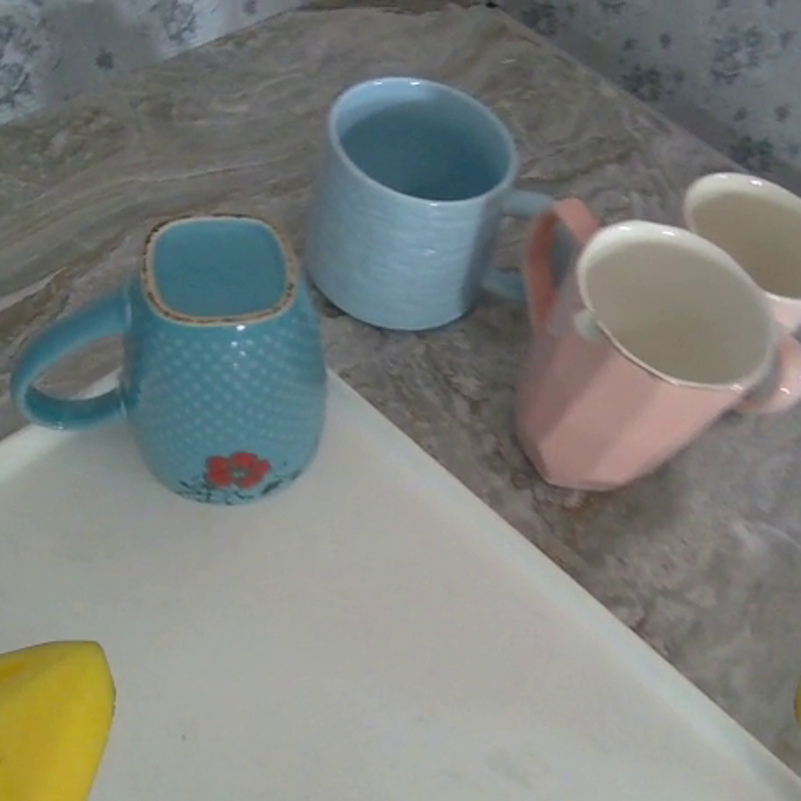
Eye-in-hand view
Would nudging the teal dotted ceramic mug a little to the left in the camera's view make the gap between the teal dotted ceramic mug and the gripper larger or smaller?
Larger
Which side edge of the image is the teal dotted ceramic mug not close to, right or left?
Right
